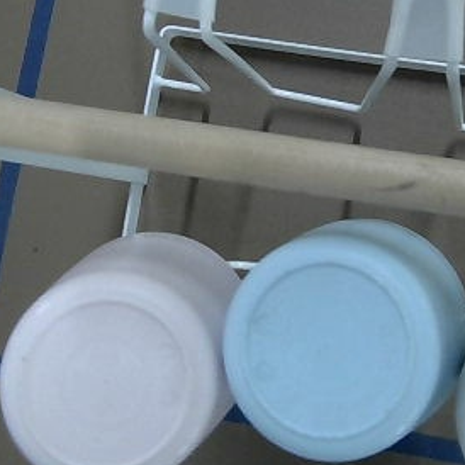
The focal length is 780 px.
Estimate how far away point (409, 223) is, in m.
0.356
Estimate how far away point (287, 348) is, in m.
0.199
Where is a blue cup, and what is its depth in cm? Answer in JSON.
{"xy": [347, 331], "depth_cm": 19.7}
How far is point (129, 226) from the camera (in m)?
0.365
